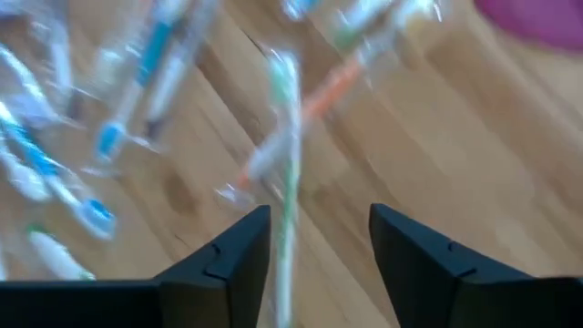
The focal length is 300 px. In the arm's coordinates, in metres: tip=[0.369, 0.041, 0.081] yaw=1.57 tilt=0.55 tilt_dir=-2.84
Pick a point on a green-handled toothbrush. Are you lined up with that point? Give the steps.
Green-handled toothbrush: pixel (292, 151)
Where the gripper would land: (338, 213)
Offset right in the picture ≈ -0.030 m
Offset up in the picture ≈ 0.041 m
Picture right, in the arm's axes = (cos(yaw), sin(yaw)) = (cos(1.57), sin(1.57)) = (0.001, 1.000)
Picture up, in the arm's axes = (-sin(yaw), cos(yaw)) = (-1.000, 0.001)
Move = offset right * picture right + offset up * picture up = -0.030 * (0.001, 1.000) + 0.041 * (-1.000, 0.001) = (-0.041, -0.030) m
New position = tip + move = (0.369, 0.041) + (-0.041, -0.030) = (0.328, 0.011) m
Length of the move = sqrt((-0.041)^2 + (-0.030)^2) = 0.051 m
Lined up (within 0.02 m)? 0.051 >= 0.02, so no
